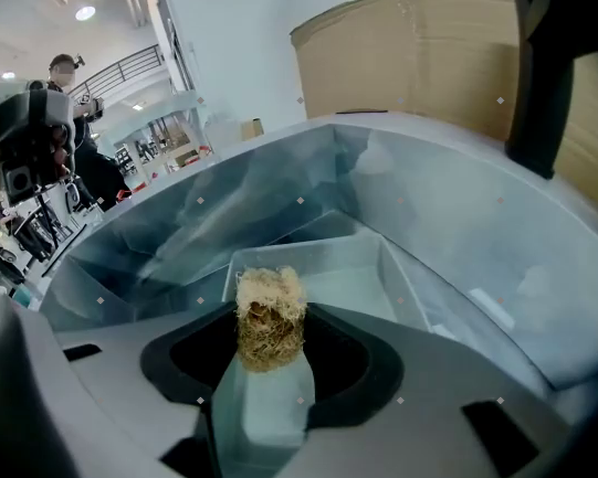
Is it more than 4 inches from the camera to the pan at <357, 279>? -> Yes
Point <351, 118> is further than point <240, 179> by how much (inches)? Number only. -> 1.2
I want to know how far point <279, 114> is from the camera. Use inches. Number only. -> 19.6
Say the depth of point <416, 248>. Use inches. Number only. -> 7.0
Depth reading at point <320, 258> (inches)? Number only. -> 7.1
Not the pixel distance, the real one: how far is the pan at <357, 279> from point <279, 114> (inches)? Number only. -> 23.5
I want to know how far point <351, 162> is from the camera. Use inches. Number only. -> 7.5
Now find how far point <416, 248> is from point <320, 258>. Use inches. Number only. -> 4.5
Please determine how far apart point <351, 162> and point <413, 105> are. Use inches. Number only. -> 5.9
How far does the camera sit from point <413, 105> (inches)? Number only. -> 7.2
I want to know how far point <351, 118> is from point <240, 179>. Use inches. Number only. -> 6.5
